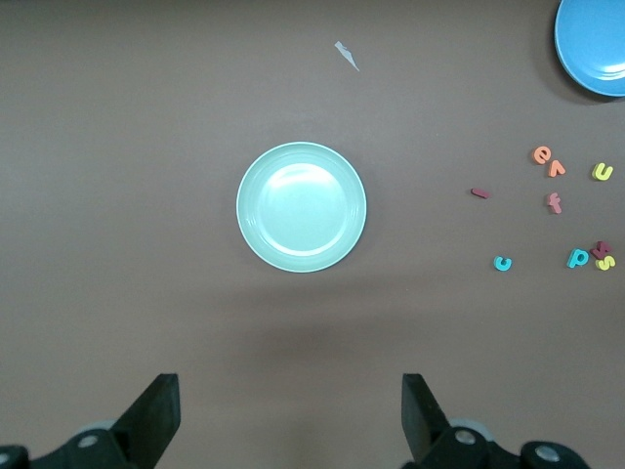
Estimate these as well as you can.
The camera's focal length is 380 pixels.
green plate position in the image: (302, 208)
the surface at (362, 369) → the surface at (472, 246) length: 26.7 cm
